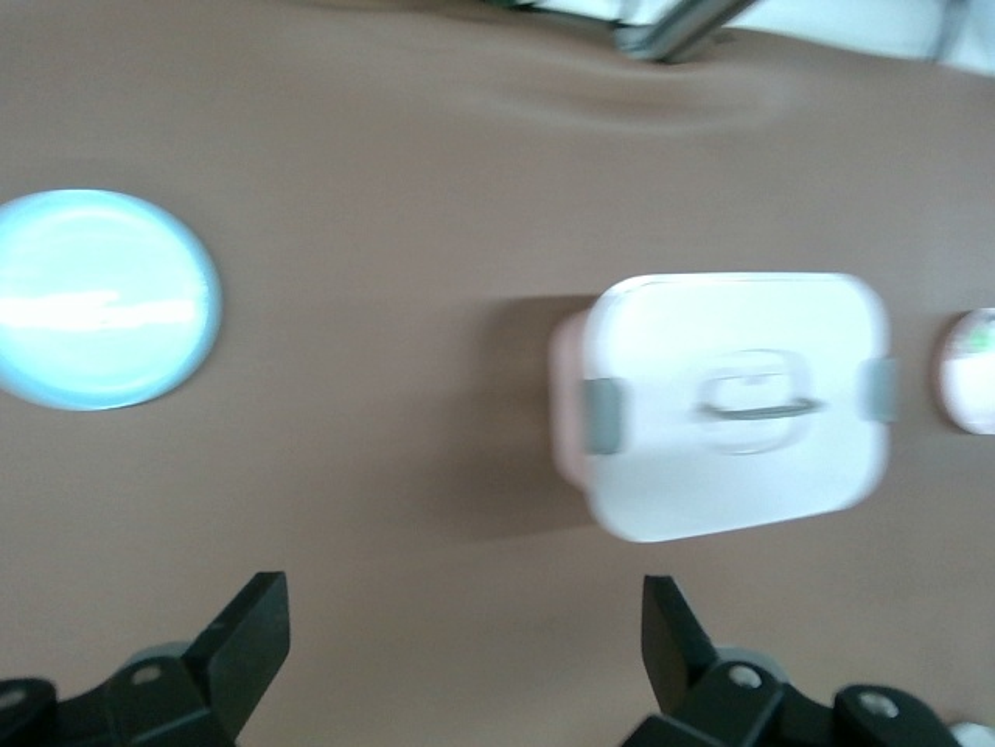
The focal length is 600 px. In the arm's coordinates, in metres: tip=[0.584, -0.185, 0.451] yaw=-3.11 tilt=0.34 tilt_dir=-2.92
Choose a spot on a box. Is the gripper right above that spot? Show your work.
Box: pixel (723, 402)
Where the gripper would land: (340, 435)
Gap right in the image ≈ 0.328 m
Gap up in the image ≈ 0.030 m
Image right, in the arm's axes = (cos(yaw), sin(yaw)) = (cos(-3.11), sin(-3.11)) = (-1.000, -0.032)
Image up, in the arm's axes = (-sin(yaw), cos(yaw)) = (0.032, -1.000)
Move = gap right · image right + gap up · image up = 0.328 · (-1.000, -0.032) + 0.030 · (0.032, -1.000) = (-0.327, -0.040) m
Goal = tip + move = (0.584, -0.185) + (-0.327, -0.040) = (0.257, -0.225) m
Length of the move = √((-0.327)² + (-0.040)²) = 0.329 m
Lined up (within 0.02 m)? 0.329 ≥ 0.02, so no
